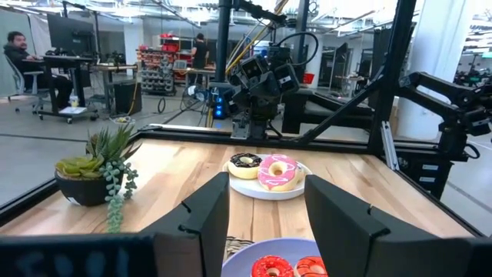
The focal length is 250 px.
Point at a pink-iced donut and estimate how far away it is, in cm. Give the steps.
Pixel: (279, 173)
Opposite edges: (258, 170), (299, 176)
Size in pixels = √((299 - 258)² + (176 - 170)²) = 41 px
Real size ≈ 8.7 cm
Distance = focal length · real size / size in pixels = 250 · 8.7 / 41 = 53.0 cm
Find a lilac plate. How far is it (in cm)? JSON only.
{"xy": [293, 249], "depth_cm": 31.4}
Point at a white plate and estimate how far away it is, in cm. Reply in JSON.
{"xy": [248, 188], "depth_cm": 47.2}
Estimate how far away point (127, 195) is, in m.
0.44
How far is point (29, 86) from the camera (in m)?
3.72
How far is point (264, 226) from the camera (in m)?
0.39
